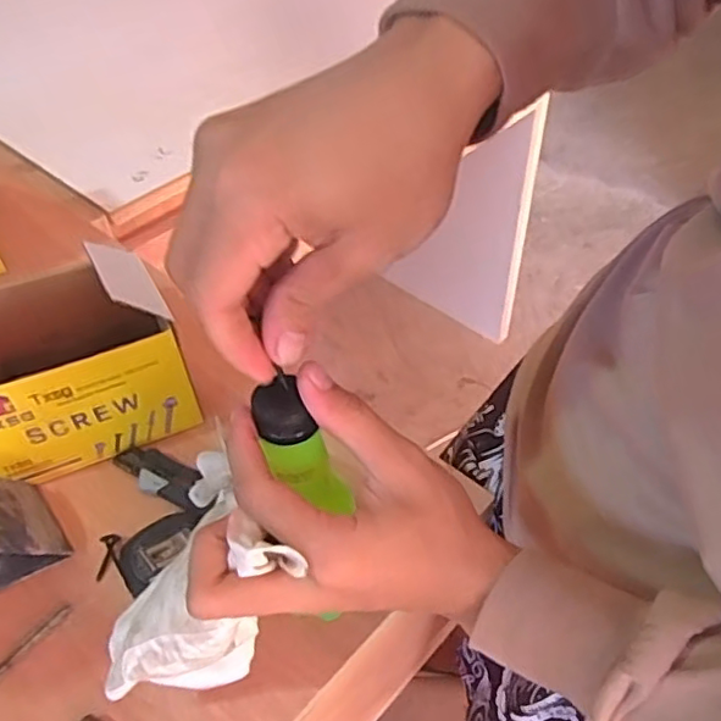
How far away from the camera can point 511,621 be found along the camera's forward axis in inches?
11.78

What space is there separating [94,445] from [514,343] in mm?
1375

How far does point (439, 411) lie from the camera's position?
1.615 m

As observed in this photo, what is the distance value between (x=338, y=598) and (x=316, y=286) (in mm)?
135

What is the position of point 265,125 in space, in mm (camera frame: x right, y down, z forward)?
(-31, -80, 265)

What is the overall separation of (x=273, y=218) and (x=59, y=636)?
33.7 centimetres

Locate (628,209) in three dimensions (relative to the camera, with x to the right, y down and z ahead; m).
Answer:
(0.852, -0.470, 2.180)

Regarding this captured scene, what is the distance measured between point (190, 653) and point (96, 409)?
0.774 feet

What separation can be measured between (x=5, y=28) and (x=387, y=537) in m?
1.128

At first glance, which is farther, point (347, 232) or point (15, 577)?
point (15, 577)

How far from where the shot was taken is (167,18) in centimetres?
125.9

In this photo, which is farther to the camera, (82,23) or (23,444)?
(82,23)

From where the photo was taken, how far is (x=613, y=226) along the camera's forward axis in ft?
7.187

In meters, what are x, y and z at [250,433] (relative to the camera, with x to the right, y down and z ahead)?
(-0.048, 0.035, 0.318)

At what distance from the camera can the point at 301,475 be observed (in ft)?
1.116

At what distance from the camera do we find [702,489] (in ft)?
0.923

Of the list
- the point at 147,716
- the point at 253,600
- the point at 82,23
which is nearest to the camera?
the point at 253,600

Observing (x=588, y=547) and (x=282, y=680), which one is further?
(x=282, y=680)

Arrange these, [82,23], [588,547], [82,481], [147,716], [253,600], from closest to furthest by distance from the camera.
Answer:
1. [253,600]
2. [588,547]
3. [147,716]
4. [82,481]
5. [82,23]

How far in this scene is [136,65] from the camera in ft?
4.057

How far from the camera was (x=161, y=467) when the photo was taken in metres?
0.529

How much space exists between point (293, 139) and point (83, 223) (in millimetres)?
568

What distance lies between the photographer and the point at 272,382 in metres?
0.312
